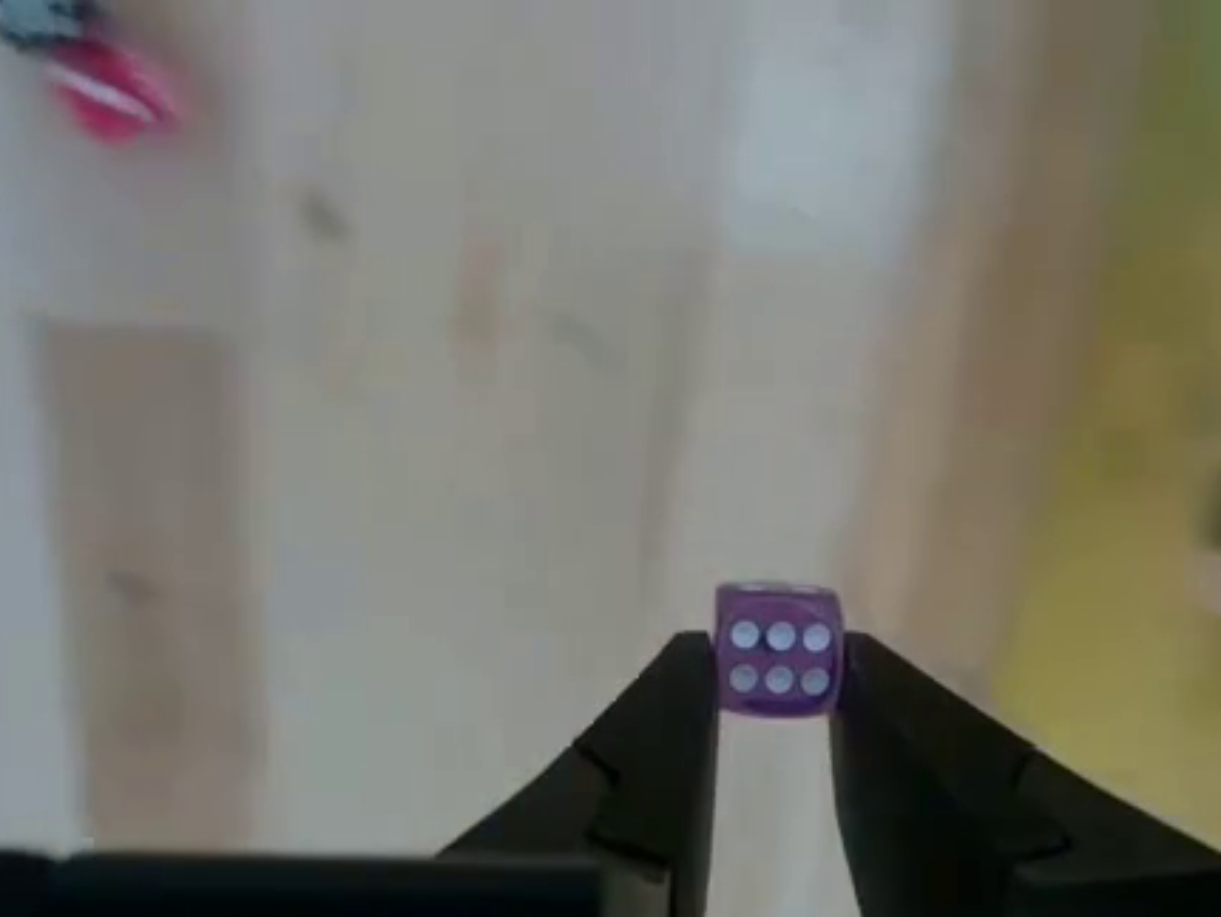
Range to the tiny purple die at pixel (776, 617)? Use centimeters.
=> 10.0 centimeters
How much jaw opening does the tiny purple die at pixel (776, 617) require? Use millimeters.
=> 13 millimeters
